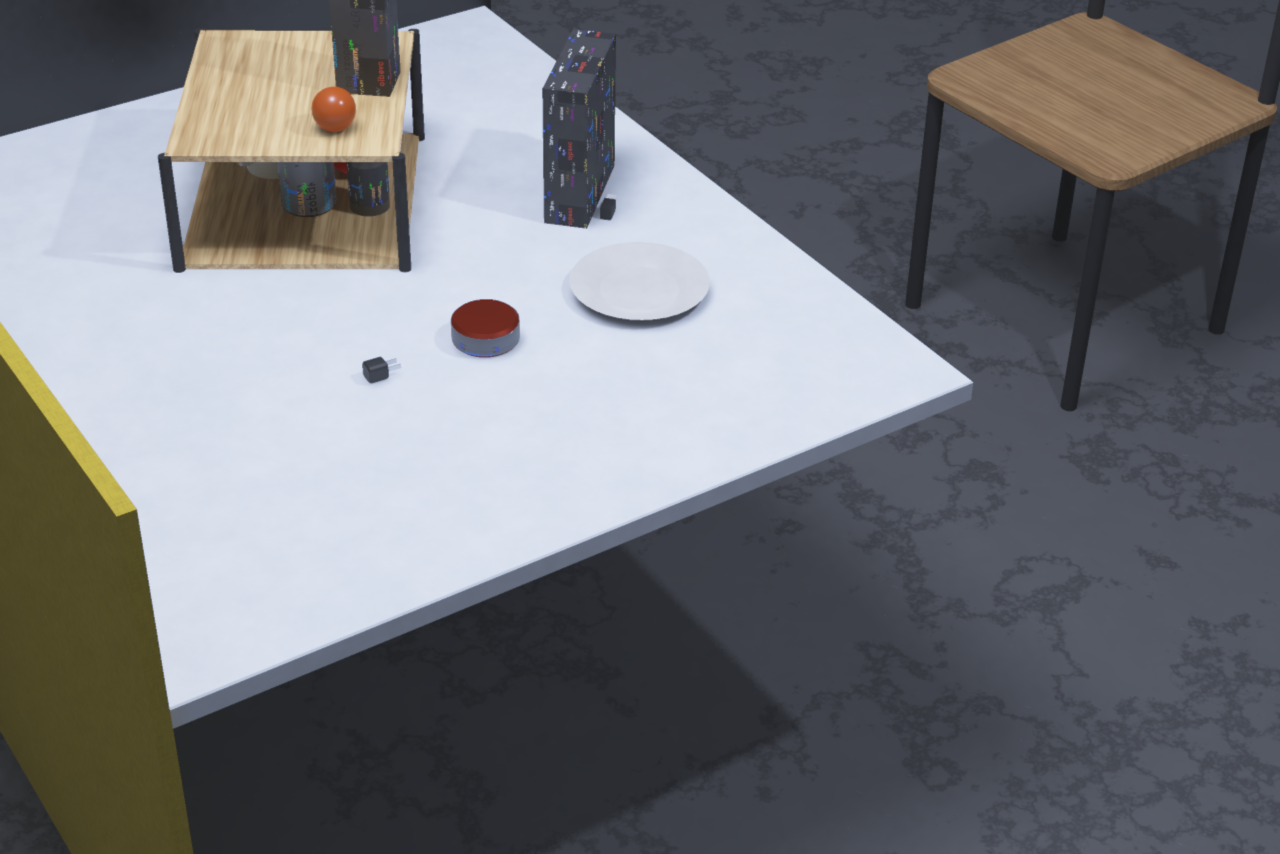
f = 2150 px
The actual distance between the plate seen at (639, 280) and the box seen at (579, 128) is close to 0.2 m.
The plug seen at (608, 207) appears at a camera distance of 2.9 m.
